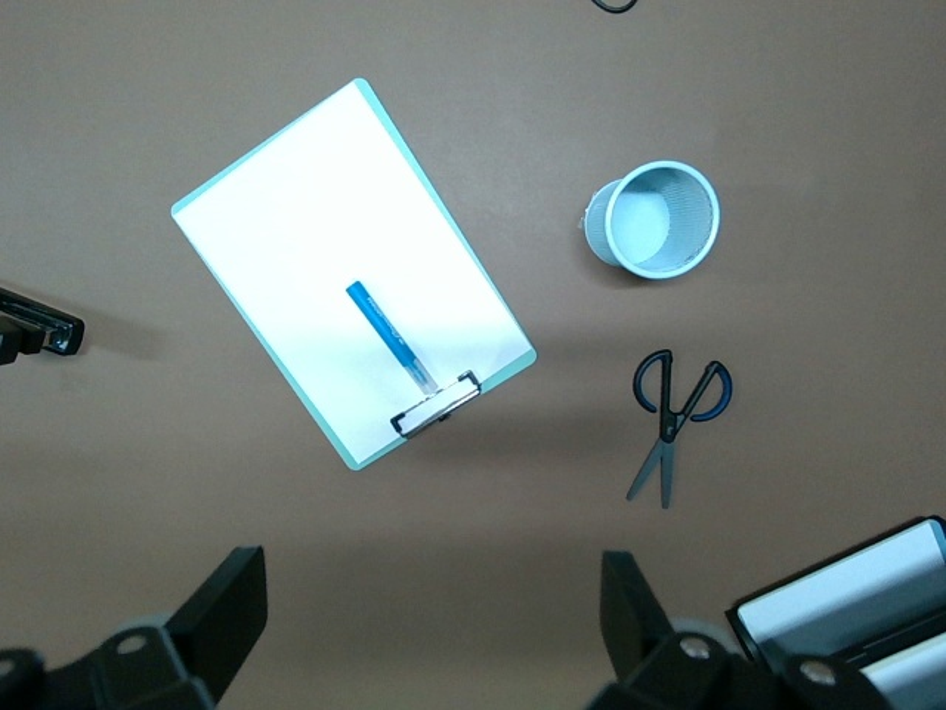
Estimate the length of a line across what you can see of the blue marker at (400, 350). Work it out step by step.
True size ≈ 12.9 cm
Opposite edges: (352, 285), (433, 393)
Apparent size = √((433 − 352)² + (393 − 285)²) = 135 px
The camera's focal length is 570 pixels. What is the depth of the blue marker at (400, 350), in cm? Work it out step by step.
Distance from the camera = focal length × true size / apparent size = 570 × 12.9 / 135 = 54.5 cm
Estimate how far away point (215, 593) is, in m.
0.124
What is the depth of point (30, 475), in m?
0.583
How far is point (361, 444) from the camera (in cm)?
57.4
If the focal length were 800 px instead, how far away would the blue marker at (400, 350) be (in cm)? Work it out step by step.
Distance from the camera = focal length × true size / apparent size = 800 × 12.9 / 135 = 76.4 cm
